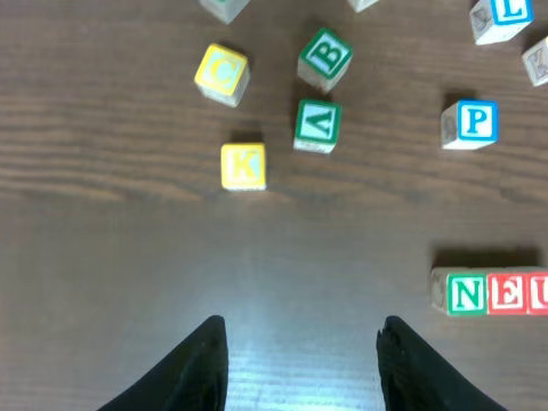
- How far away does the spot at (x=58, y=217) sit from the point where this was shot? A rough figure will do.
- Approx. 30 cm
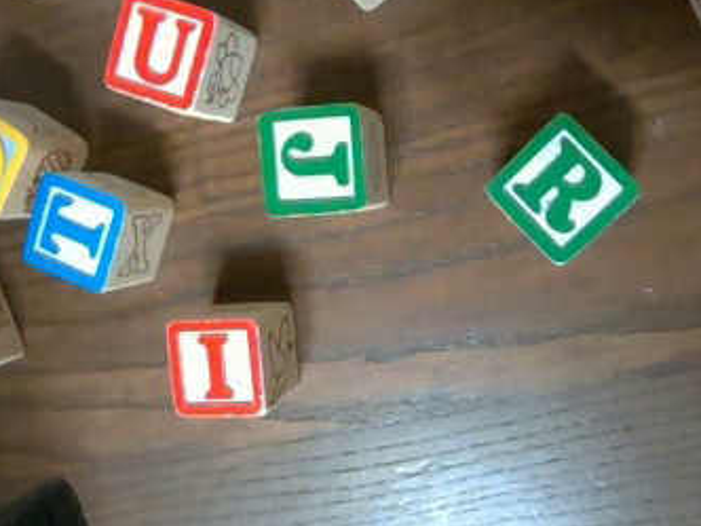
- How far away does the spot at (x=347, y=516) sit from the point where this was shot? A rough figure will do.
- Approx. 24 cm
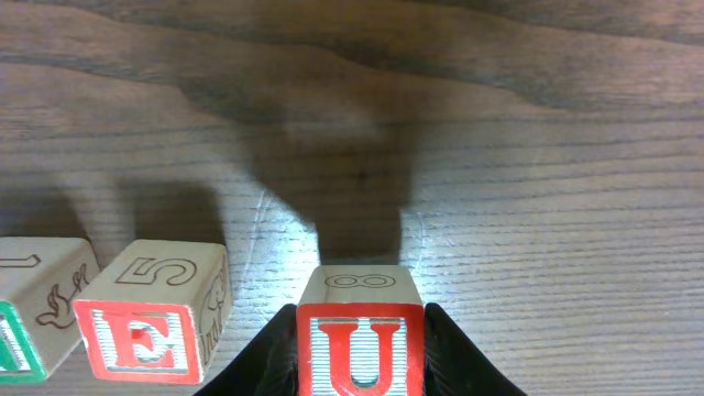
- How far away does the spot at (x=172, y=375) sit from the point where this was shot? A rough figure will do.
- Approx. 10 cm
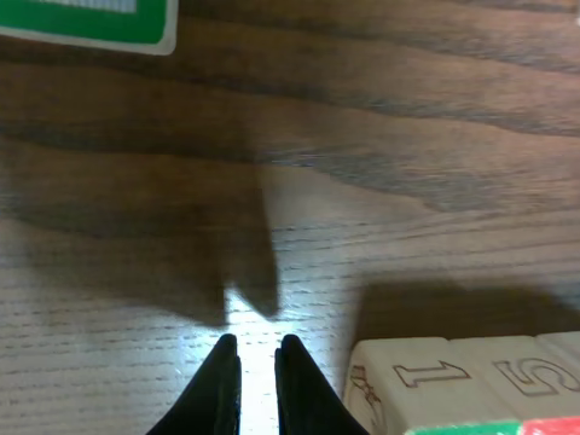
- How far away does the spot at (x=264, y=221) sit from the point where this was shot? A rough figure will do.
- Approx. 9 cm
